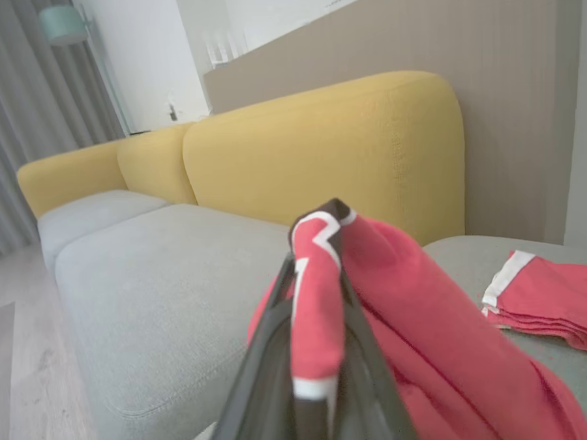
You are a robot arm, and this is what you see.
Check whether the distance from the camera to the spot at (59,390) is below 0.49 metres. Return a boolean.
False
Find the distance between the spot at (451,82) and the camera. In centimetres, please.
Approx. 78.8 centimetres.
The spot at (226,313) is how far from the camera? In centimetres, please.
Approx. 54.4 centimetres.
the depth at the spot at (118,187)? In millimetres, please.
Approx. 2383 millimetres.
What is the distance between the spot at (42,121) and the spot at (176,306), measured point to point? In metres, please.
Approx. 3.096 metres.
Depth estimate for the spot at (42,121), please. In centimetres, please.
Approx. 280.0 centimetres.
